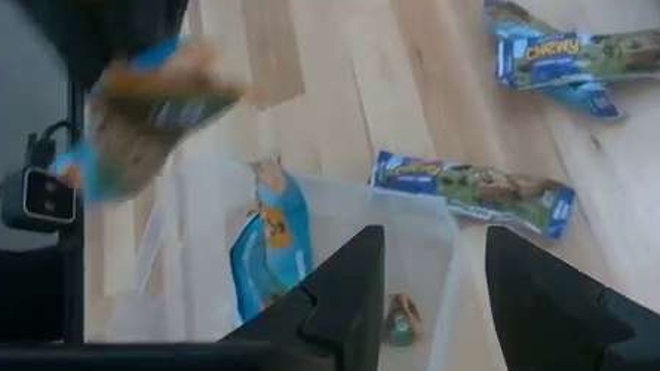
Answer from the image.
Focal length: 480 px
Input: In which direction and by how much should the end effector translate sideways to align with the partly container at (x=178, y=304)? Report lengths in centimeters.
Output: 17.5 centimeters left
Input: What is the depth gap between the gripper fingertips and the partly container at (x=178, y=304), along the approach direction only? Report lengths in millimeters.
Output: roughly 214 millimeters
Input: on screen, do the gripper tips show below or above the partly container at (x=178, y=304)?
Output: above
